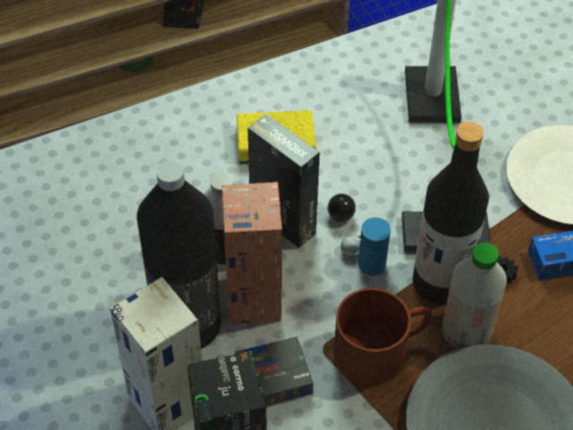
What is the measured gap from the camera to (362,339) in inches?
59.08

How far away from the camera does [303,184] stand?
1.488 m

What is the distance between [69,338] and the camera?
1.506 meters

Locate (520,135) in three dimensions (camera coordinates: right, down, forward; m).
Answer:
(0.346, -0.117, 1.722)

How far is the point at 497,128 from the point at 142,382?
2.287 ft

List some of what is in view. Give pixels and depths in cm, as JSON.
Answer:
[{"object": "box", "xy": [158, 353], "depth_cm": 127.2}]

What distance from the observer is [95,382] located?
4.810 ft

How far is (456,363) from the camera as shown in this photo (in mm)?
1467

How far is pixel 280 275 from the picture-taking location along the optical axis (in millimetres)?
1439

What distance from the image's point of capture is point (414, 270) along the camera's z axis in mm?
1542

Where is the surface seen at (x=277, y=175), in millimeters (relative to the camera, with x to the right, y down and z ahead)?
(-11, -52, 1512)

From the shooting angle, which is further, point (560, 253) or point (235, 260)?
point (560, 253)

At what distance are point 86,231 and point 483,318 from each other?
1.830 feet

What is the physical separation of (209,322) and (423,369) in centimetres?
27.8

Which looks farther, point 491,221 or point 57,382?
point 491,221

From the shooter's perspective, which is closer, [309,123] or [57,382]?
[57,382]

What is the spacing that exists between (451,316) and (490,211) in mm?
233

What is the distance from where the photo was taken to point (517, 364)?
57.80 inches
